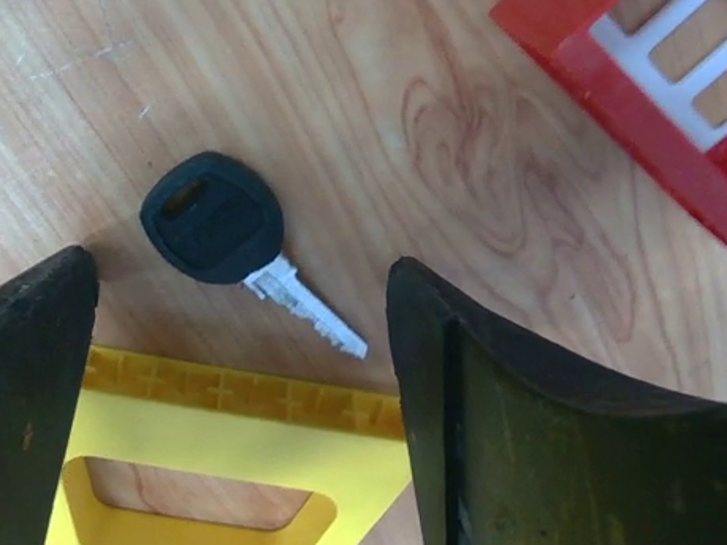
range to the silver key at (274, 282) (cm):
15.0
range to the black-headed key at (214, 227) (cm):
14.1
hand lateral shift for the silver key at (274, 282) (cm):
right: 0.8
